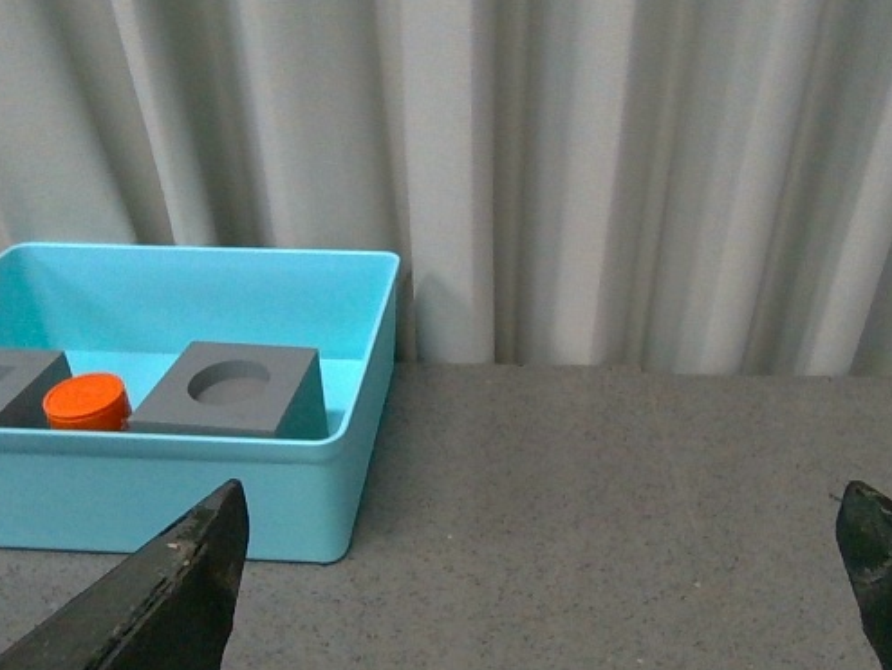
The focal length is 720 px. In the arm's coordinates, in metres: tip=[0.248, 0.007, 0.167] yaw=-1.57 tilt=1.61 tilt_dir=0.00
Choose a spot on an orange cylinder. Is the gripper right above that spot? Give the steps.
Orange cylinder: at (85, 403)
Spot straight below the gripper: below the picture
Offset right in the picture ≈ -0.241 m
Offset up in the picture ≈ 0.280 m
Picture right, in the arm's axes = (cos(yaw), sin(yaw)) = (cos(-1.57), sin(-1.57)) = (0.001, -1.000)
Picture up, in the arm's axes = (-sin(yaw), cos(yaw)) = (1.000, 0.001)
Move = offset right × picture right + offset up × picture up = -0.241 × (0.001, -1.000) + 0.280 × (1.000, 0.001) = (0.280, 0.241) m
Target = tip + move = (0.248, 0.007) + (0.280, 0.241) = (0.528, 0.248) m
Distance to move = √(0.280² + 0.241²) = 0.369 m
Lined up (within 0.02 m)? 0.369 ≥ 0.02, so no
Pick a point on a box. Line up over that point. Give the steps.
Box: at (127, 493)
Spot straight below the gripper: below the picture
Offset right in the picture ≈ -0.203 m
Offset up in the picture ≈ 0.234 m
Picture right, in the arm's axes = (cos(yaw), sin(yaw)) = (cos(-1.57), sin(-1.57)) = (0.001, -1.000)
Picture up, in the arm's axes = (-sin(yaw), cos(yaw)) = (1.000, 0.001)
Move = offset right × picture right + offset up × picture up = -0.203 × (0.001, -1.000) + 0.234 × (1.000, 0.001) = (0.234, 0.203) m
Target = tip + move = (0.248, 0.007) + (0.234, 0.203) = (0.482, 0.210) m
Distance to move = √(0.234² + 0.203²) = 0.310 m
Lined up before the move (within 0.02 m)? 0.310 ≥ 0.02, so no
